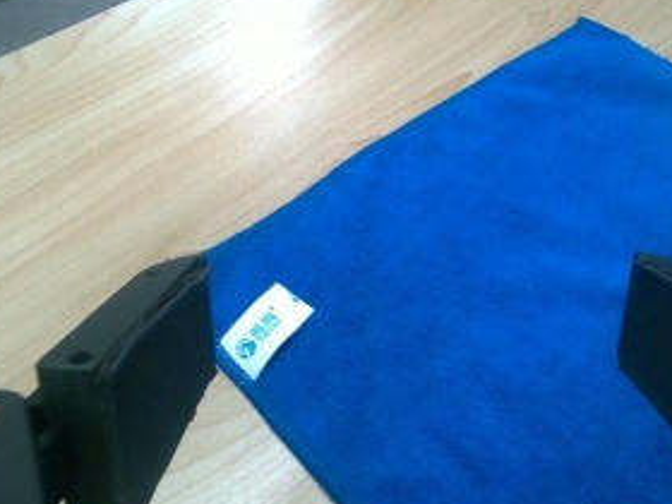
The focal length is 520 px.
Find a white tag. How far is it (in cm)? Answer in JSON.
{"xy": [277, 315], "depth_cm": 20.8}
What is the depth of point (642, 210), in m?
0.243
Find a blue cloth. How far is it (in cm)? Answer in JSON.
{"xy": [450, 402], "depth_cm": 19.1}
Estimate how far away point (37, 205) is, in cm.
23.4
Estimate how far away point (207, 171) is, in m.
0.248
